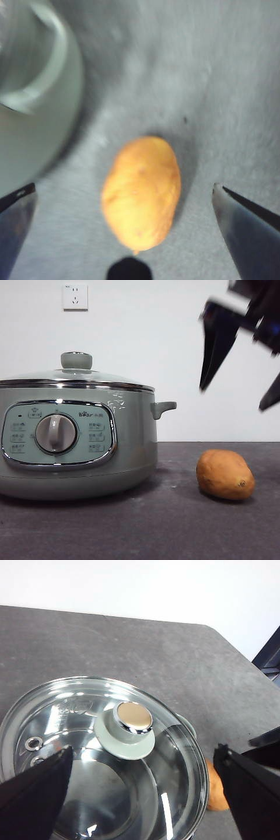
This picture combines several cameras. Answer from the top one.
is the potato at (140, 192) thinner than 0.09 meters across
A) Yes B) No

A)

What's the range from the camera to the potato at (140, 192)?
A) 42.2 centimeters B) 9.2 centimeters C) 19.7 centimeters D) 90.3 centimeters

C)

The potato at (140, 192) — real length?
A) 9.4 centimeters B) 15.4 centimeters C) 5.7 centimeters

A)

